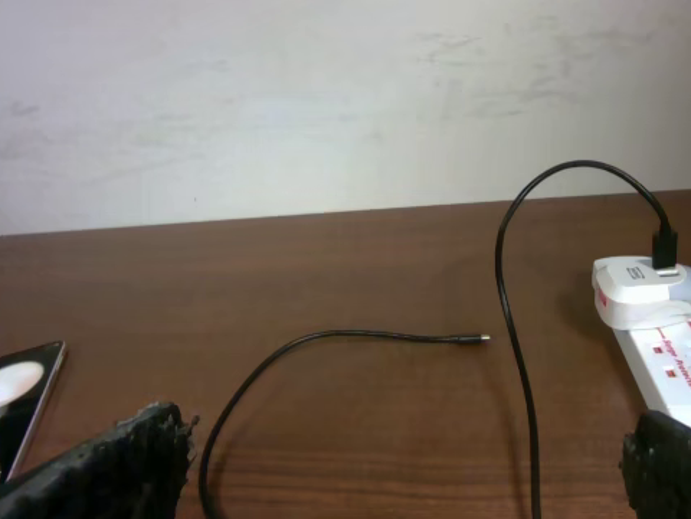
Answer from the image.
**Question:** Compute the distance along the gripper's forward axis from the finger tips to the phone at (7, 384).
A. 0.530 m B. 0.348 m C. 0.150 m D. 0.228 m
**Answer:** D

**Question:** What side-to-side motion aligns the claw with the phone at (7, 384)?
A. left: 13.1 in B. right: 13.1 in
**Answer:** A

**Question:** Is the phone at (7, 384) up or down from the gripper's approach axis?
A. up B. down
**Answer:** B

